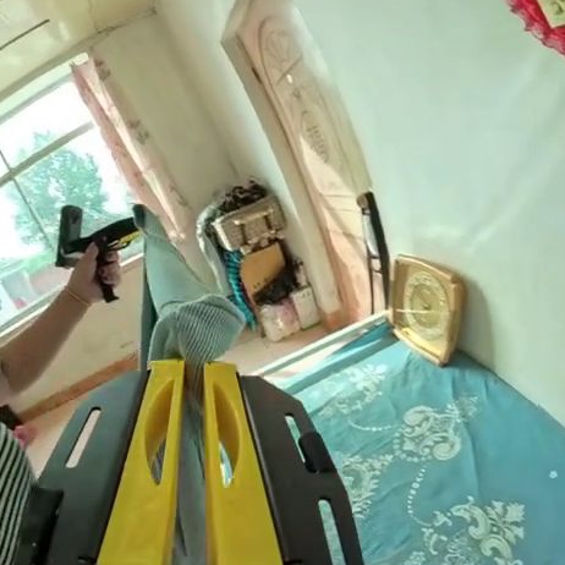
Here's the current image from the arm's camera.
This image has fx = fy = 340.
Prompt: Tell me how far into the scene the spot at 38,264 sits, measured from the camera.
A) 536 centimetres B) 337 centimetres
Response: B

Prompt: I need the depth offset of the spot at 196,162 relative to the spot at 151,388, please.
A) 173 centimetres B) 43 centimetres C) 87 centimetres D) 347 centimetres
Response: D

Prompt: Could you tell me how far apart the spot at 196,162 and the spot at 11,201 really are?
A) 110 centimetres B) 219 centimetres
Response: B

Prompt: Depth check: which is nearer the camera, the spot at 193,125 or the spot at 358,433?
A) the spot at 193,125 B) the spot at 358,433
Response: B

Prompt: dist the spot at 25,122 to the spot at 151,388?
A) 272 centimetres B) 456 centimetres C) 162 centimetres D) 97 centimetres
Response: B

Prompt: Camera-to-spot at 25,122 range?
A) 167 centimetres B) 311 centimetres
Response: B

